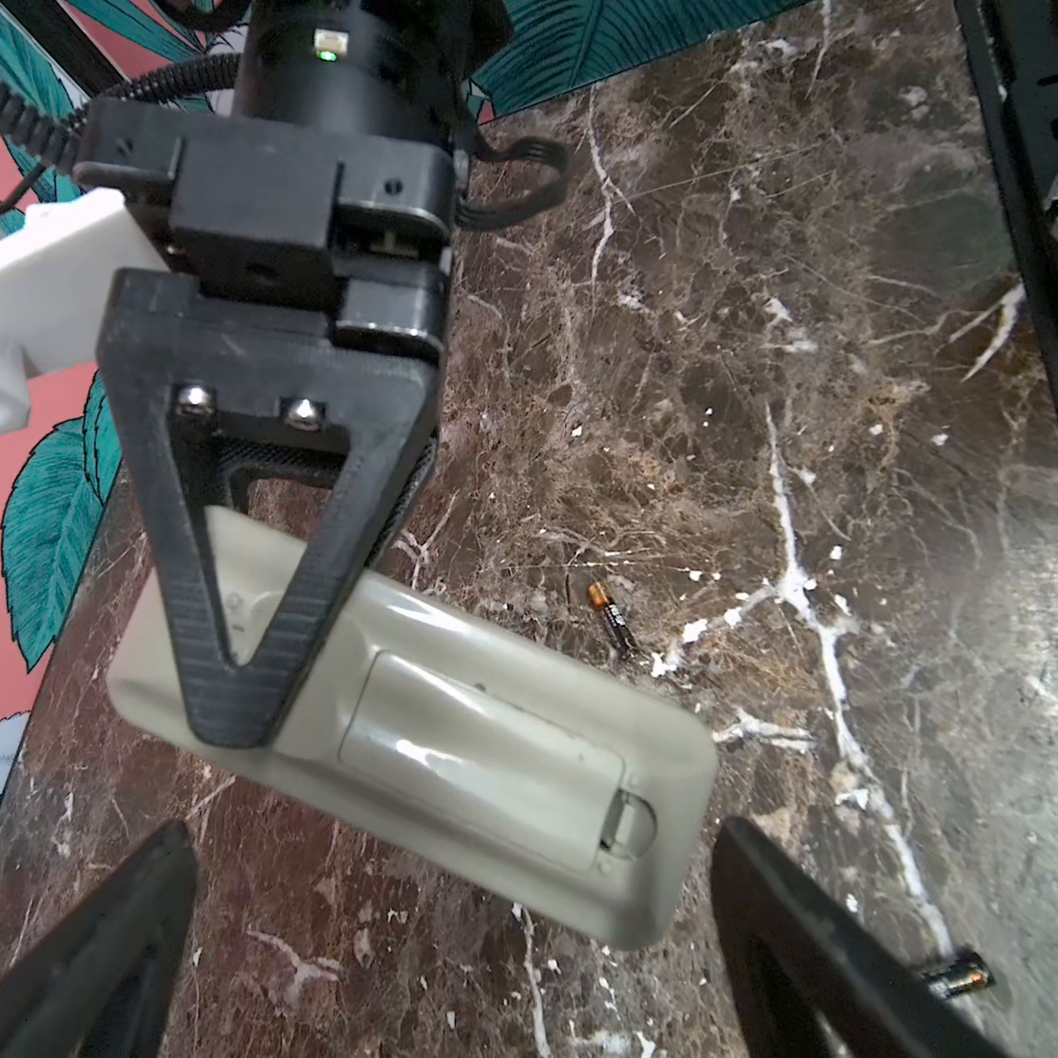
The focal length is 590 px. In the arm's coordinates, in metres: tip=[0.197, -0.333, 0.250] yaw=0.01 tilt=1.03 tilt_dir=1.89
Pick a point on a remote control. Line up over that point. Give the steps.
Remote control: pixel (446, 731)
Spot straight below the gripper: (517, 852)
Gap right in the image ≈ -0.010 m
Gap up in the image ≈ 0.020 m
Image right, in the arm's axes = (cos(yaw), sin(yaw)) = (cos(0.01), sin(0.01)) = (1.000, 0.010)
Image up, in the arm's axes = (-sin(yaw), cos(yaw)) = (-0.010, 1.000)
Move = gap right × image right + gap up × image up = -0.010 × (1.000, 0.010) + 0.020 × (-0.010, 1.000) = (-0.010, 0.020) m
New position = tip + move = (0.197, -0.333) + (-0.010, 0.020) = (0.187, -0.313) m
Distance to move = √((-0.010)² + 0.020²) = 0.022 m
Lined up to begin with (within 0.02 m)? 0.022 ≥ 0.02, so no
